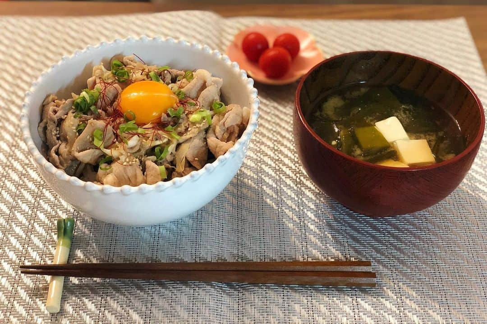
Seen from the camera, of the wooden chopstick at x=222, y=271 and the small pink dish the further one is the small pink dish.
Seen from the camera, of the cherry tomato at x=275, y=62 and the tofu cube at x=414, y=152 the further one is the cherry tomato.
When sizing up the tofu cube at x=414, y=152 and the small pink dish, the larger one is the small pink dish.
The true width of the cherry tomato at x=275, y=62 is 2.7 centimetres.
